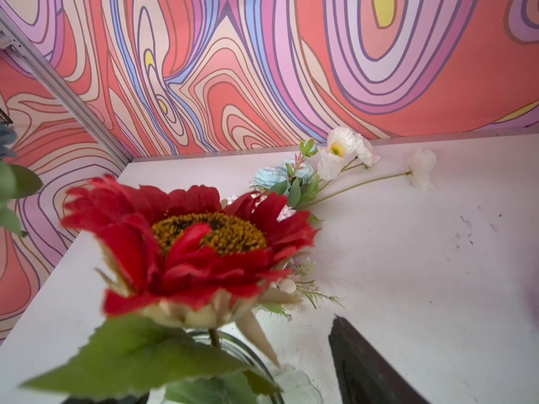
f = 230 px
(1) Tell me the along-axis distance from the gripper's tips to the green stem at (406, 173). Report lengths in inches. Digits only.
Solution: 11
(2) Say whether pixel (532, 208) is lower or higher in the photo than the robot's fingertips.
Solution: higher
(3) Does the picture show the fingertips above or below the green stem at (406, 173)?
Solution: below
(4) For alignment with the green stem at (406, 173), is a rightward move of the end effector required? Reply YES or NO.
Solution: YES
